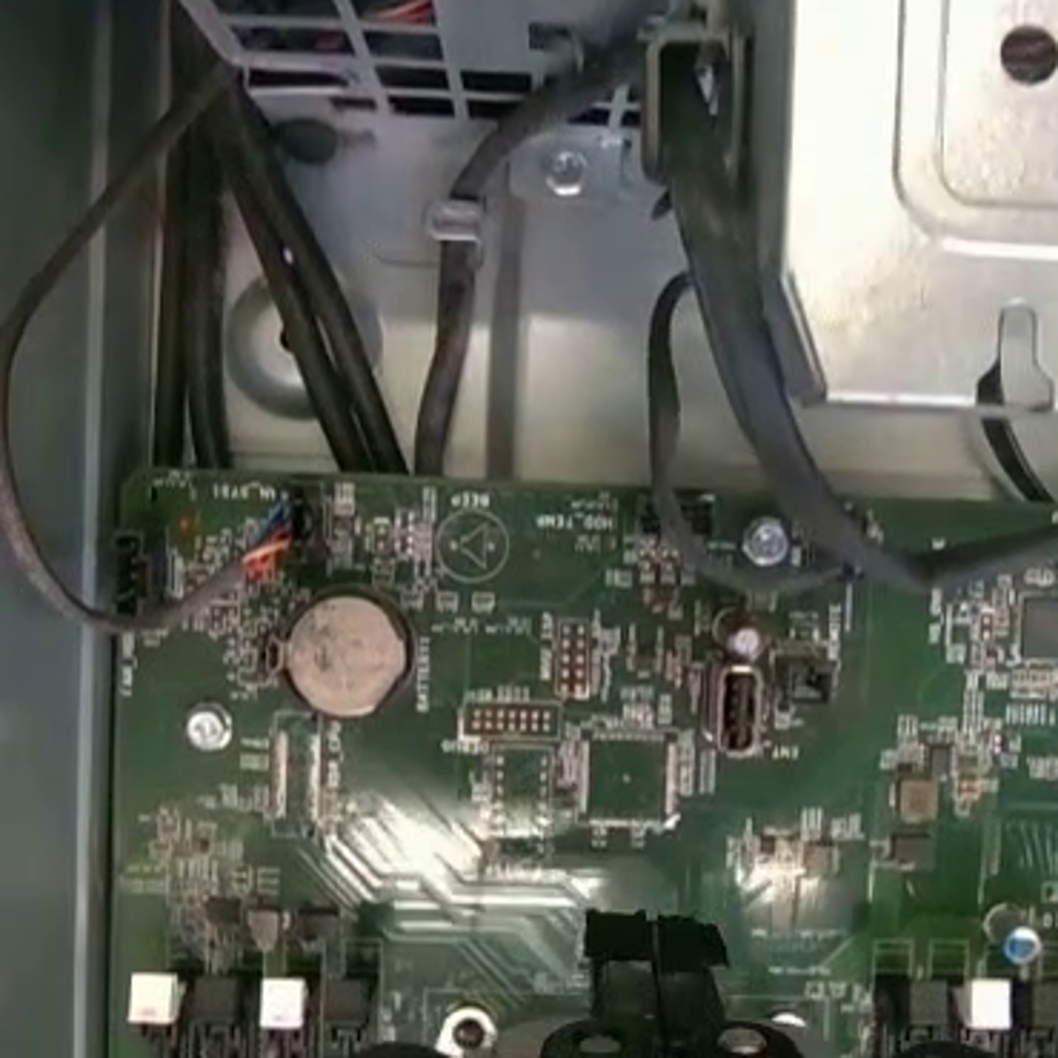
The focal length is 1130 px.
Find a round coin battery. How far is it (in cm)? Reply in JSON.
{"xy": [338, 653], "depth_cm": 18.9}
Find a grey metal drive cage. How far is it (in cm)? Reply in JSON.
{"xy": [1019, 115], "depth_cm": 11.4}
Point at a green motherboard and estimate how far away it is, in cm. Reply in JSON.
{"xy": [619, 776], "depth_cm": 19.9}
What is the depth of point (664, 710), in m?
0.198
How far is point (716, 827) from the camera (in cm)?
20.0
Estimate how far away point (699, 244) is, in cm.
12.3
